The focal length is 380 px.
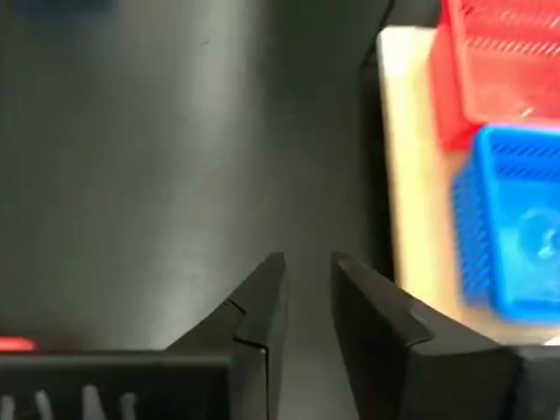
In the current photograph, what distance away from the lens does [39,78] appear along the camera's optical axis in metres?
0.330

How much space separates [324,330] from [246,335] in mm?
244

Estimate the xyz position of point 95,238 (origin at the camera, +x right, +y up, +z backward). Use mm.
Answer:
(-144, -22, -297)

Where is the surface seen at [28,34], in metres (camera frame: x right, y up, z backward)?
(-0.227, 0.159, -0.342)

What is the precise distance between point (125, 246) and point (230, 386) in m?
0.286

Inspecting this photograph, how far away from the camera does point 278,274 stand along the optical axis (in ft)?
0.291

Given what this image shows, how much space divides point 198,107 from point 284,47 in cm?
10.1

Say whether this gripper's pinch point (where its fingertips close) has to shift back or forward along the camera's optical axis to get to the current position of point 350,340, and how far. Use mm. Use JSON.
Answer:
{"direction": "back", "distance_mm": 22}

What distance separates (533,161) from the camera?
0.261 metres

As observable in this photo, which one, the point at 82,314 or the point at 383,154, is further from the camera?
the point at 383,154

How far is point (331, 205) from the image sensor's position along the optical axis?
12.56 inches

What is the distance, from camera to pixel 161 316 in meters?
0.286

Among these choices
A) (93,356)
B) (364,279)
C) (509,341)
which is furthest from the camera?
(509,341)

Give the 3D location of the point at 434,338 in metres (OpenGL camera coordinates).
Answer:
(0.025, -0.021, -0.061)

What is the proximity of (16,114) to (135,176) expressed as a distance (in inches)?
4.60

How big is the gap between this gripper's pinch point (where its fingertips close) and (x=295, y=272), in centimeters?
19.5

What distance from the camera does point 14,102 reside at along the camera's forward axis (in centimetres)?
32.3

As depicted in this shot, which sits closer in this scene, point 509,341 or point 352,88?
point 509,341

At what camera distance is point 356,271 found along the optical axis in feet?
0.297

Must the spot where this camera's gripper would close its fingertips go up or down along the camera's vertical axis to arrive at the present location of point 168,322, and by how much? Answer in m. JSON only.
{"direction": "down", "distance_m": 0.066}

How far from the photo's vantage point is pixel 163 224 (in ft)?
0.998

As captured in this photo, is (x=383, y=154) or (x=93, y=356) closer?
(x=93, y=356)

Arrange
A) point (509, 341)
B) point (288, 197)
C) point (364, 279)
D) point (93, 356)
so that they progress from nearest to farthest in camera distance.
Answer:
1. point (93, 356)
2. point (364, 279)
3. point (509, 341)
4. point (288, 197)

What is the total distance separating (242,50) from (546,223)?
0.293 metres

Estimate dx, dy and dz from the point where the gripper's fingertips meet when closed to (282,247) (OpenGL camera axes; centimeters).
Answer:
(-0.9, -1.2, -19.7)

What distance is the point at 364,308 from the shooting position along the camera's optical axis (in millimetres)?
77

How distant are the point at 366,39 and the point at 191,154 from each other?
0.668 feet
